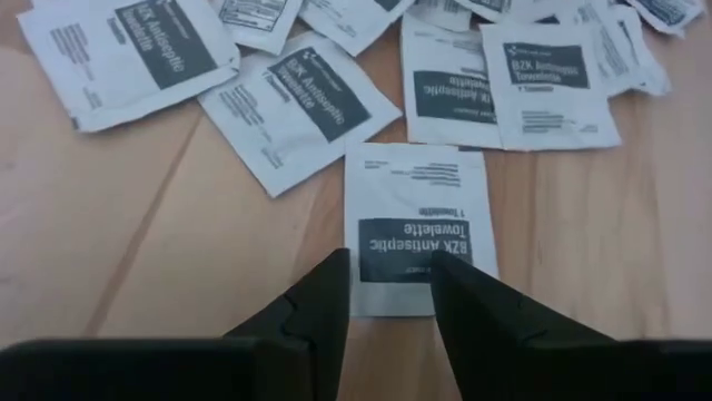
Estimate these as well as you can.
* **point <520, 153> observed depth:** 0.139 m
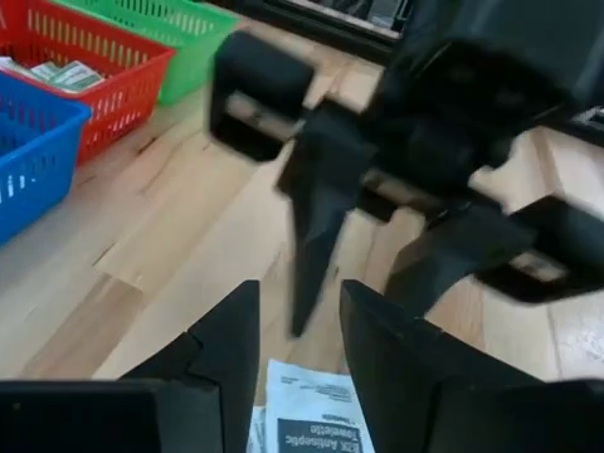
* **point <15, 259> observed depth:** 0.195 m
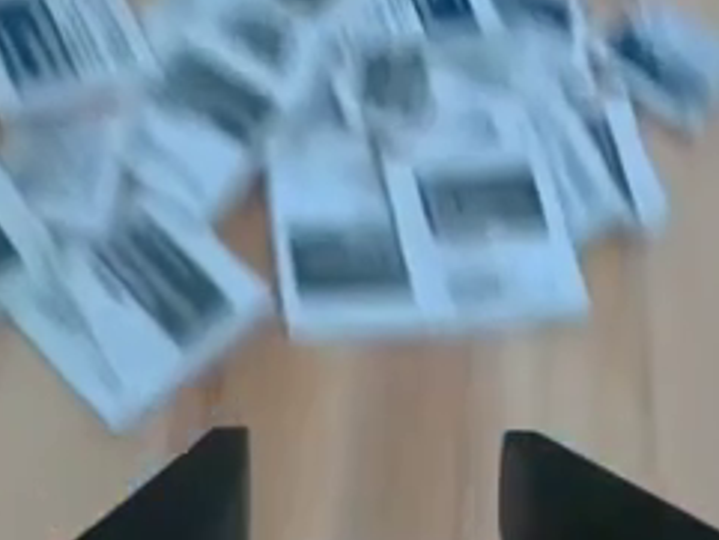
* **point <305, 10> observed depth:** 0.310 m
